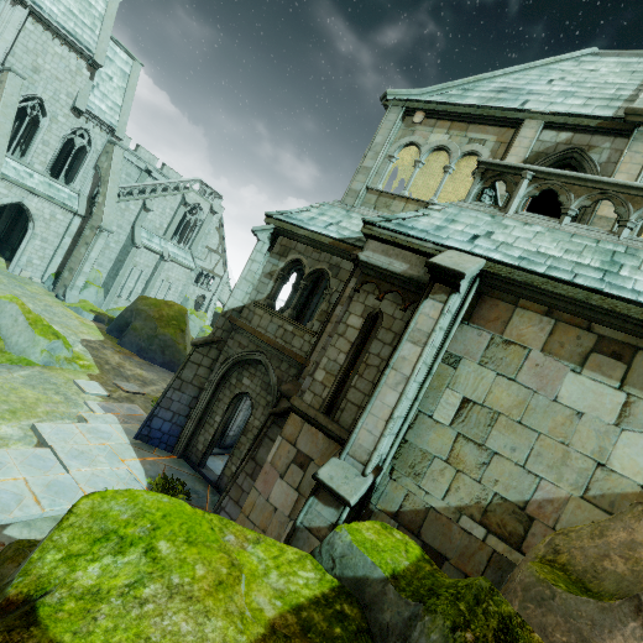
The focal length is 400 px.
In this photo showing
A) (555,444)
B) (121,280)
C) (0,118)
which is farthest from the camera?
(121,280)

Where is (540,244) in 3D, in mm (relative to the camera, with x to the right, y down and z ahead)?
(4152, -1470, 7638)

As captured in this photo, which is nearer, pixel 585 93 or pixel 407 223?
pixel 407 223

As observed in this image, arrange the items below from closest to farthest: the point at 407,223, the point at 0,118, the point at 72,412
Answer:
1. the point at 407,223
2. the point at 72,412
3. the point at 0,118

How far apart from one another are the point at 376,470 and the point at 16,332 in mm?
15848

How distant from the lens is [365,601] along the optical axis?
3.47 meters

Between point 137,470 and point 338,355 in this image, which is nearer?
point 338,355

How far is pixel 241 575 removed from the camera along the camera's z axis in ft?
9.73

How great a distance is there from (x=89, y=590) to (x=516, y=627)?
10.2 ft

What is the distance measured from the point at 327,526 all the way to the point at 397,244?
5526 mm

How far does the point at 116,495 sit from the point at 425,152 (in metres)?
12.6

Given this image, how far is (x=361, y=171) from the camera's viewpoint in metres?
13.3

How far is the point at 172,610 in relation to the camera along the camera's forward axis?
2.41m

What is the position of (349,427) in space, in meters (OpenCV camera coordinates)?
(0.56, 2.17, 8.18)

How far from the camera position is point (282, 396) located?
10924 millimetres

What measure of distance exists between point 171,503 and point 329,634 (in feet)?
5.21

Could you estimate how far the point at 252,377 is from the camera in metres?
12.5

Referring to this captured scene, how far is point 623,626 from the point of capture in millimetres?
3655

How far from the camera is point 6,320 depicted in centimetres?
1568

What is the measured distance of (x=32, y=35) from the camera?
2346 centimetres

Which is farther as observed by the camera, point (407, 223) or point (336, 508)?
point (407, 223)

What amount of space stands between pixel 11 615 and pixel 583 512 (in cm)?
705

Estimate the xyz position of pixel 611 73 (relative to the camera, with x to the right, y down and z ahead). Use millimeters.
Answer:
(9551, -8190, 13283)
